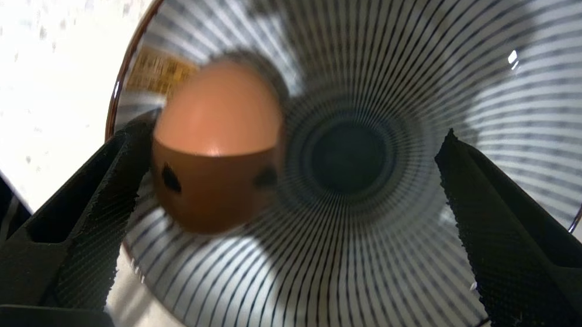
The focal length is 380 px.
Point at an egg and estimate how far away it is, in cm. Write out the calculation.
Position in the image: (217, 150)
Edge pixels: (215, 234), (221, 61)
Size in the image = sqrt((221 - 215)**2 + (234 - 61)**2) = 173 px
Physical size ~ 5.5 cm
Depth = focal length * physical size / size in the image = 380 * 5.5 / 173 = 12.1 cm
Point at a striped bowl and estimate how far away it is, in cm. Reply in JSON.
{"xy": [412, 44], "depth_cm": 14.3}
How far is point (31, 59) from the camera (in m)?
0.14
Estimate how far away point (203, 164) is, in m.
0.11
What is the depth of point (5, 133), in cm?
14.6
